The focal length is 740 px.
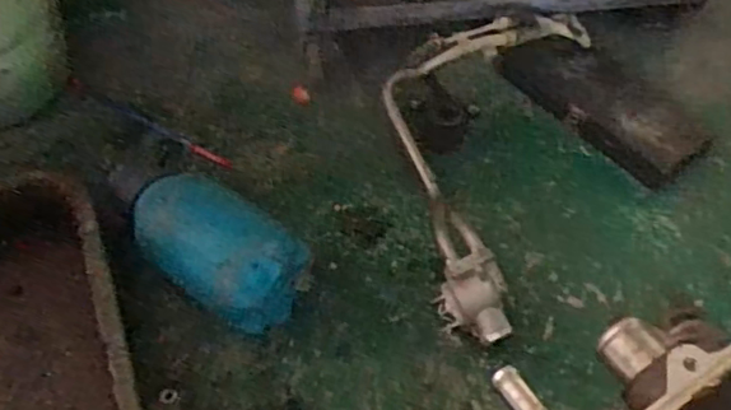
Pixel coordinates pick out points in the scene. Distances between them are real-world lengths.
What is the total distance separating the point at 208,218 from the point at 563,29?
64.1 cm

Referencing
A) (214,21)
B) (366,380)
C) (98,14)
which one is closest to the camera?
(366,380)

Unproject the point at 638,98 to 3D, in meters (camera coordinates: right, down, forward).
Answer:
(0.432, -0.168, 1.171)

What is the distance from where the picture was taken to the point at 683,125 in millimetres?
1154

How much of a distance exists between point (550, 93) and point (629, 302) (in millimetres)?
357

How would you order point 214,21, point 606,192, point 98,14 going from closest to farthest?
1. point 606,192
2. point 98,14
3. point 214,21

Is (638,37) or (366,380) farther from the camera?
(638,37)

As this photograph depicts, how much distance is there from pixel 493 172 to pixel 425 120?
0.12m

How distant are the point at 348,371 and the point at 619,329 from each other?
1.728 ft

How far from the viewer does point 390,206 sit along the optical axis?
1.03 metres

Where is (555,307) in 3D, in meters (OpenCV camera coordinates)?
(0.246, 0.133, 0.957)

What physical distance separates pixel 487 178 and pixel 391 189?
13.8 centimetres

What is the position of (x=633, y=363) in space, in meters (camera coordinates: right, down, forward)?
(0.142, 0.084, 0.393)

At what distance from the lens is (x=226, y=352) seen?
87.4cm

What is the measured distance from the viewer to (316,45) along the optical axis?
1.14 meters

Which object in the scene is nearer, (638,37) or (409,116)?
(409,116)

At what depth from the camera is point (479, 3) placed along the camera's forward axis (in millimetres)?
1155

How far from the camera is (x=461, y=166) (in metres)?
1.06

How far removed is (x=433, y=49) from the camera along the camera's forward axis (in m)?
1.11

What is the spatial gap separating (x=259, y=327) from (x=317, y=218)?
18.0 cm

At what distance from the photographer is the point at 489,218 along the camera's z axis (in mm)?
1018

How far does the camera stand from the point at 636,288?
3.213 ft

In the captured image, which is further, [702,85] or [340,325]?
[702,85]
